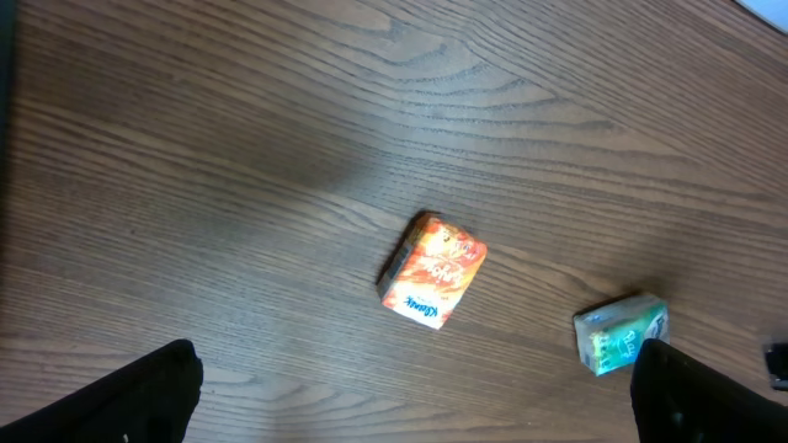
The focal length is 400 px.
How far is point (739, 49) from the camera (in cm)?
30.4
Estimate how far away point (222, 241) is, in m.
0.28
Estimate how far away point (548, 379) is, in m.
0.38
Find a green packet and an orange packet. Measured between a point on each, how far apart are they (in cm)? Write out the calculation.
Green packet: at (613, 327), depth ~ 33.3 cm
Orange packet: at (438, 257), depth ~ 28.4 cm
Gap across the image ~ 16.5 cm
Depth gap = 33.3 - 28.4 = 4.9 cm
Distance = sqrt(gap across the image**2 + depth gap**2) = sqrt(16.5**2 + 4.9**2) = 17.2 cm
